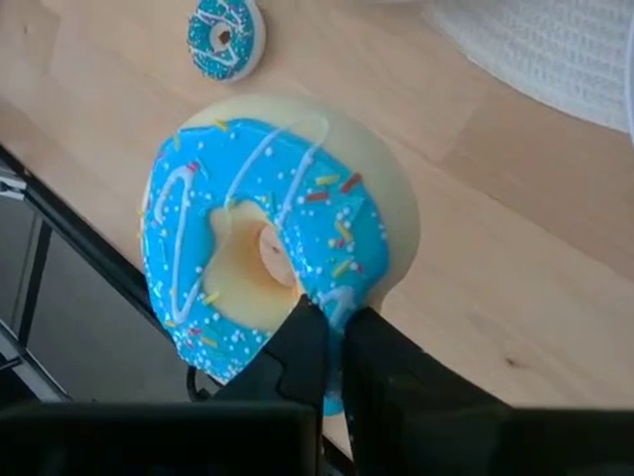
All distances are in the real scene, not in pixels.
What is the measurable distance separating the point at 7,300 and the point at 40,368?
0.37 m

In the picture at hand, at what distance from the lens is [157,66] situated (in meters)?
0.28

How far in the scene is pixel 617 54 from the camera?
0.18 meters

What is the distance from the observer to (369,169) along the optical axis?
0.09 meters

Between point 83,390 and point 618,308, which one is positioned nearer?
point 618,308

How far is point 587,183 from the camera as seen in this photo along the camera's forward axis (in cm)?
19.5

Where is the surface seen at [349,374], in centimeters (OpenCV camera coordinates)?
(0.6, 2.4, 7.7)

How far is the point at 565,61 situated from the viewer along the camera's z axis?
188 millimetres

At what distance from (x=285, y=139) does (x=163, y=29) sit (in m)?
0.24

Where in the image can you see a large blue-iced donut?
(264, 251)

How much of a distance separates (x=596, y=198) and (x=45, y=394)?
2.37 m

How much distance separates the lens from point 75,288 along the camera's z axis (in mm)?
1719

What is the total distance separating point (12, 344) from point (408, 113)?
8.243 feet

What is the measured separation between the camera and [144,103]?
0.976 feet

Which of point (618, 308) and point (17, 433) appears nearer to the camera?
point (17, 433)

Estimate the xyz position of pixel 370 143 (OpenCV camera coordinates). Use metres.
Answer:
(0.012, -0.021, 0.096)

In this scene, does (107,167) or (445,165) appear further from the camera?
(107,167)

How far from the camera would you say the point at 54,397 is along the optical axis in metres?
1.93
